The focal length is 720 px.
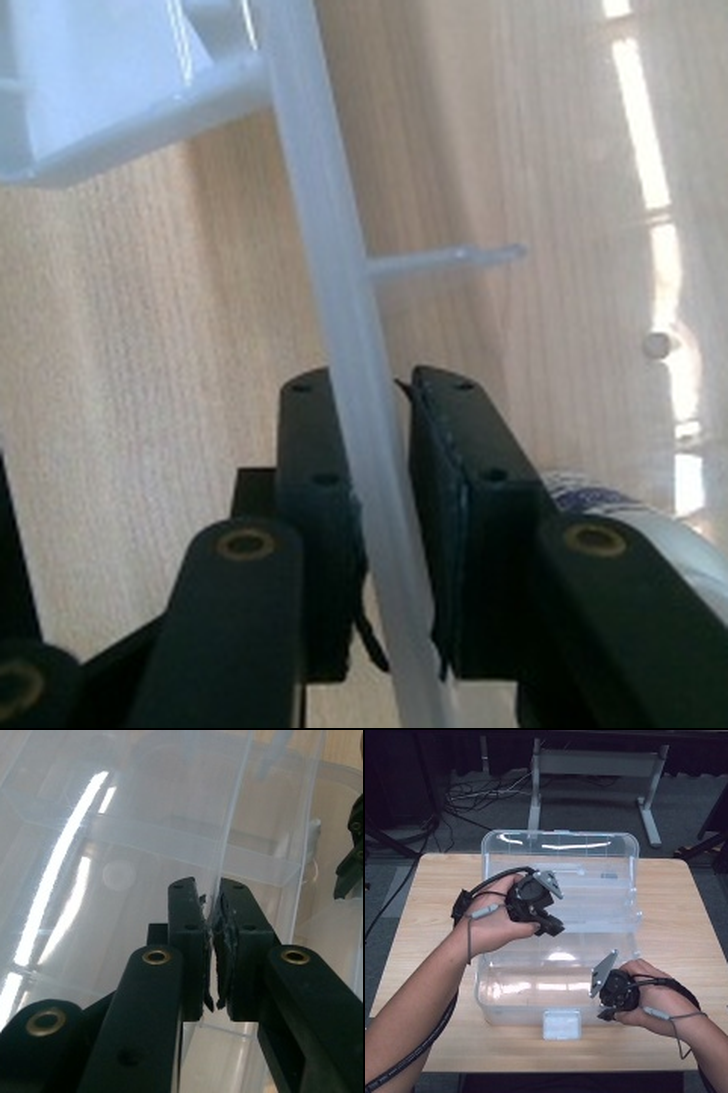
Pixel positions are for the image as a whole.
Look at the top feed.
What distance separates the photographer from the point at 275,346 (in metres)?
0.169

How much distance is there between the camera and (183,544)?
16.9 centimetres

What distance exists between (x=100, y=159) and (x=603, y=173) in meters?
0.120

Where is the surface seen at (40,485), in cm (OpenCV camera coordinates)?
(-7.8, 2.9, 16.7)

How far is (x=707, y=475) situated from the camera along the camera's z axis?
175mm

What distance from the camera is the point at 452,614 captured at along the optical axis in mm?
71

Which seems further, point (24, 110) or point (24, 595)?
point (24, 595)

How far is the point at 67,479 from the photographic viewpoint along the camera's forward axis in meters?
0.167

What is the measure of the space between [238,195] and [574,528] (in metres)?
0.125

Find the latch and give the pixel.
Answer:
(93, 81)

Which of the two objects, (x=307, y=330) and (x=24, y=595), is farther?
(x=24, y=595)

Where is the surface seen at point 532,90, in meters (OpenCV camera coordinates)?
(0.039, -0.064, 0.170)

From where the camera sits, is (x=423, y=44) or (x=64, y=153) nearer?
(x=64, y=153)

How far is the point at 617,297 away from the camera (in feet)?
0.567

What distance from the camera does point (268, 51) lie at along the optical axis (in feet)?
0.210

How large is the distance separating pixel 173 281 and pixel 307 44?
0.112 meters

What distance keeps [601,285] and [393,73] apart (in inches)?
2.73

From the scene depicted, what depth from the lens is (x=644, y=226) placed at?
173 mm
